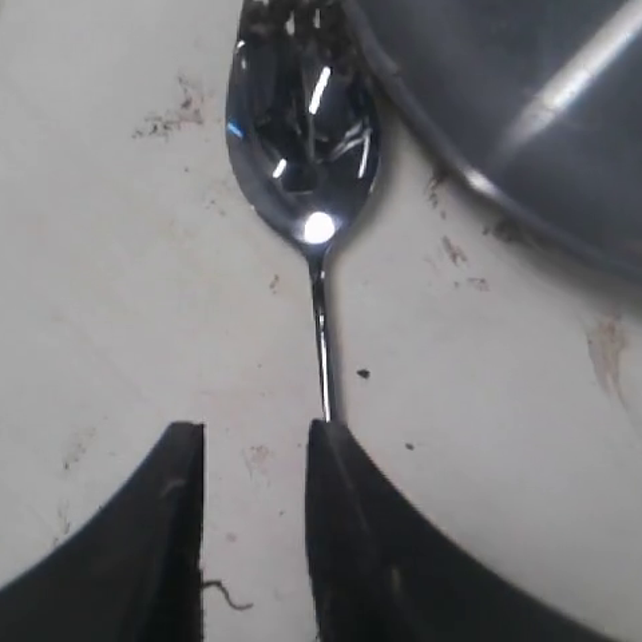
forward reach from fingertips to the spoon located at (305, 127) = 68 millimetres
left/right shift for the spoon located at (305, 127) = right by 13 millimetres
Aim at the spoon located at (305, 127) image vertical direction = up
